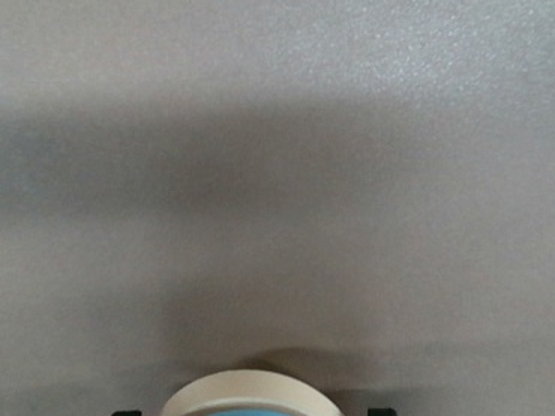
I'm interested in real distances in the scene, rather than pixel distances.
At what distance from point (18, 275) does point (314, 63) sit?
9.7cm

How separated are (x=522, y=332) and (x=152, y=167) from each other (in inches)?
4.26

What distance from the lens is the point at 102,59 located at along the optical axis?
0.480 ft

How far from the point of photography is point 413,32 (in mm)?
141

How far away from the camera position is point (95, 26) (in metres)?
0.145

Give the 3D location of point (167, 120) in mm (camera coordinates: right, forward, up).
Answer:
(-28, 148, 22)

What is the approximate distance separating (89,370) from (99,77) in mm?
80

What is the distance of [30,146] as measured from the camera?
151 millimetres

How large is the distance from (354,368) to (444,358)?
0.025 metres

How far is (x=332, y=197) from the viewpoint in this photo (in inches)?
5.91

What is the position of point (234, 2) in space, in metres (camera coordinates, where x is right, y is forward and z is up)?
(-0.010, 0.142, 0.050)

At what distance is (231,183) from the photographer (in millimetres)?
151

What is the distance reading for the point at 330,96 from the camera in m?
0.145

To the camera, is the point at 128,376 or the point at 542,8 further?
the point at 128,376

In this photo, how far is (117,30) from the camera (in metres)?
0.145

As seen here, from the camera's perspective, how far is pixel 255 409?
13.8cm

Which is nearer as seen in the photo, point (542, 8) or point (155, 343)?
point (542, 8)

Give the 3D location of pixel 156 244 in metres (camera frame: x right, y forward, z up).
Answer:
(-0.032, 0.155, -0.010)

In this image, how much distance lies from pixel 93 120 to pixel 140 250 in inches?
1.39

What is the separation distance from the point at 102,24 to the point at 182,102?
1.06 inches
